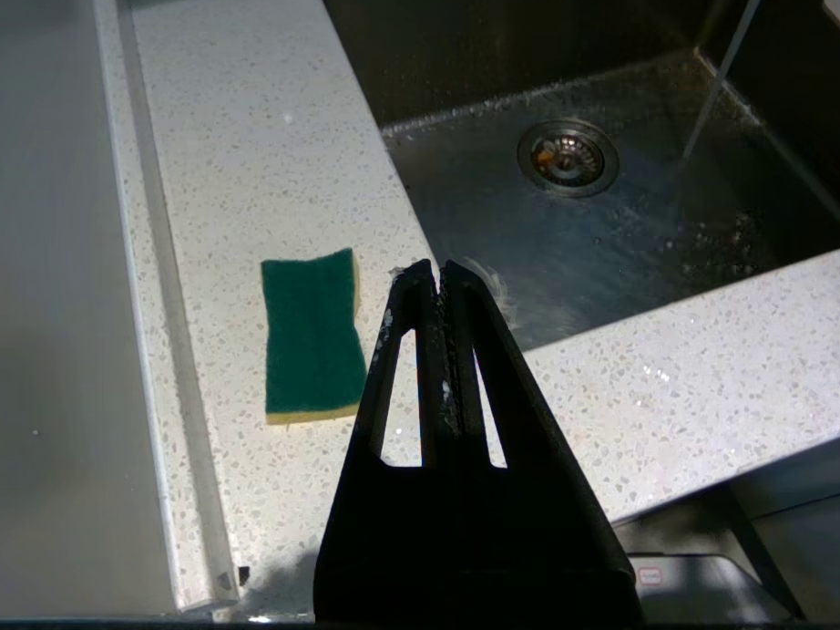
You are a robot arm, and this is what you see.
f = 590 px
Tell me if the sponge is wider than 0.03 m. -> Yes.
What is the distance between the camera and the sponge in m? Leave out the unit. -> 0.338
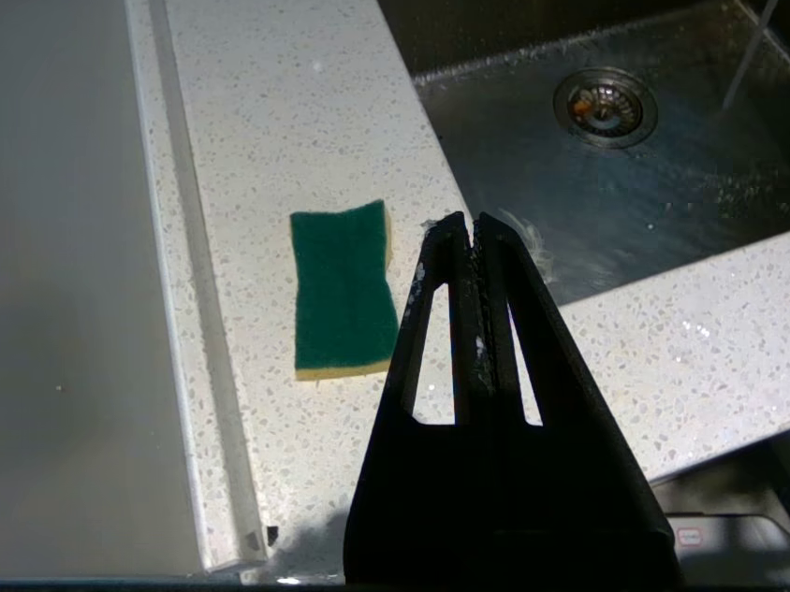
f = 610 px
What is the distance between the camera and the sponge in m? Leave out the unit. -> 0.339
